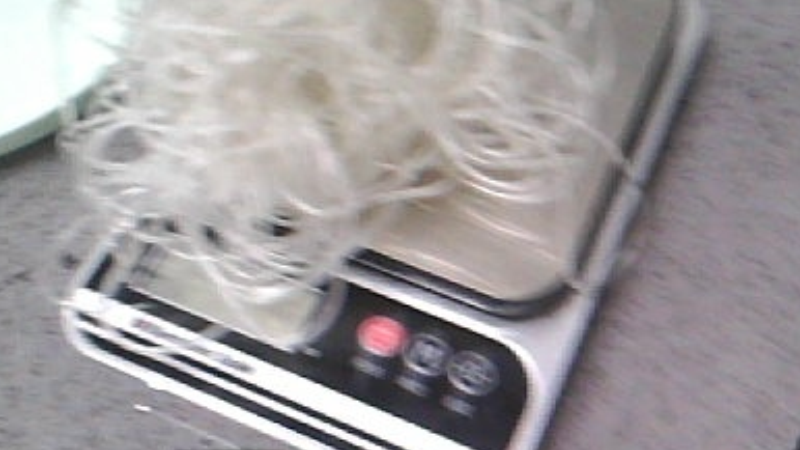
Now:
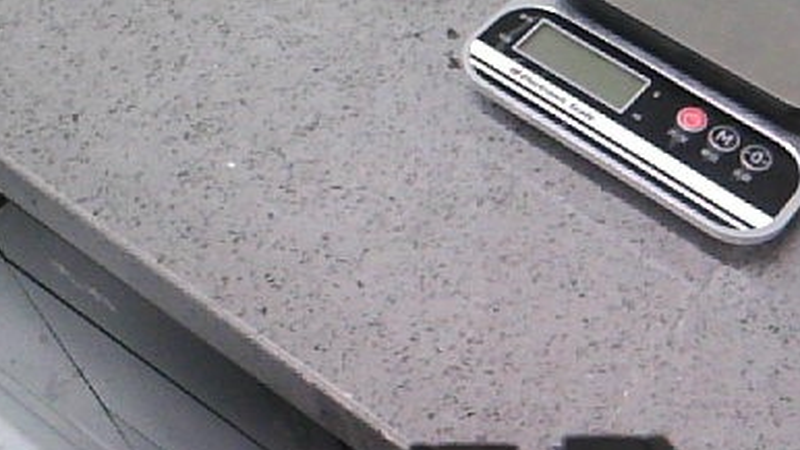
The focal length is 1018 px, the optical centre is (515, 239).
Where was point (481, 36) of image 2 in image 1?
[89, 279]
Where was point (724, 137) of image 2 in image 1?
[426, 353]
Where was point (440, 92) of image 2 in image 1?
[63, 356]
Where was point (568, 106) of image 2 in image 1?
[218, 361]
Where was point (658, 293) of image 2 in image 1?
out of view
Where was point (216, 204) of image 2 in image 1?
out of view
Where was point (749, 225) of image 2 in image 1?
out of view
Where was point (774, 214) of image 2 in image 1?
out of view
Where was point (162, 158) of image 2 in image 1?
out of view
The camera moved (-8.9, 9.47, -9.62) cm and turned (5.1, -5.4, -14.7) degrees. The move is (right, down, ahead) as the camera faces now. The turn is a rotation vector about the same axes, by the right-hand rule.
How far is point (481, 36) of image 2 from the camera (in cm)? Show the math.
Same point in image 1: (89, 279)
Lens distortion: small
Corrected for the turn = (89, 279) rotated by (-5.1, 5.4, 14.7) degrees = (188, 272)
Disparity in x = 188 - 481 = -293 px
Pixels from centre = 188 - 515 = -327 px
Depth = (focal length * move right - pixels from centre * move ahead) / disparity = (1018 * (-8.9) - (-327) * (-9.62)) / (-293) = (-9060.2 - 3145.74) / (-293) = -12205.94 / (-293) = 41.7 cm
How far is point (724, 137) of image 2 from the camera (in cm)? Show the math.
Same point in image 1: (426, 353)
Lens distortion: small
Corrected for the turn = (426, 353) rotated by (-5.1, 5.4, 14.7) degrees = (483, 430)
Disparity in y = 430 - 137 = 293 px
Pixels from centre = 430 - 239 = 191 px
Depth = (focal length * move down - pixels from centre * move ahead) / disparity = (1018 * 9.47 - 191 * (-9.62)) / 293 = (9640.46 - (-1837.42)) / 293 = 11477.88 / 293 = 39.2 cm
